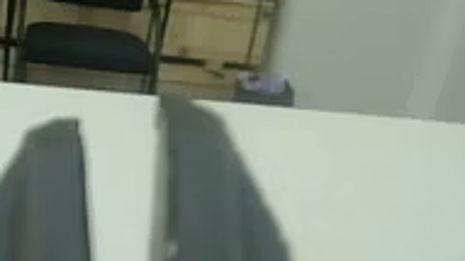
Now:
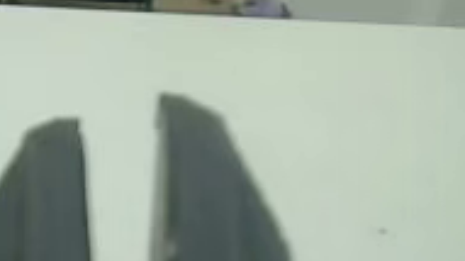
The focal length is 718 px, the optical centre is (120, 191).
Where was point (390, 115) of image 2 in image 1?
[389, 214]
